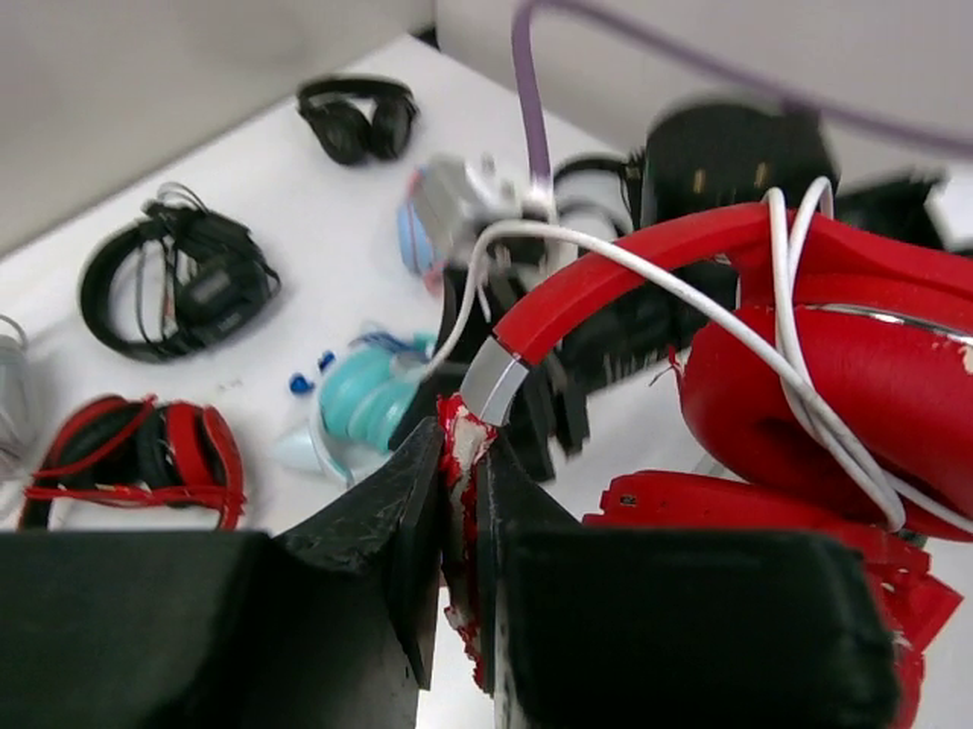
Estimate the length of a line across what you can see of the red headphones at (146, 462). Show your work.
Real span ≈ 14.7 cm
Edges: (43, 462), (240, 462)
Apparent span = 240 - 43 = 197 px
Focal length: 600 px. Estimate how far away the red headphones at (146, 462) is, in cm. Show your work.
Depth = focal length × real span / apparent span = 600 × 14.7 / 197 = 44.8 cm
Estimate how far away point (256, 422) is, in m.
0.555
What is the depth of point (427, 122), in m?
0.793
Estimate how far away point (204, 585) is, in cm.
3.3
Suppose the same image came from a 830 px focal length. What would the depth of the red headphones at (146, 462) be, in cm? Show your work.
Depth = focal length × real span / apparent span = 830 × 14.7 / 197 = 61.9 cm
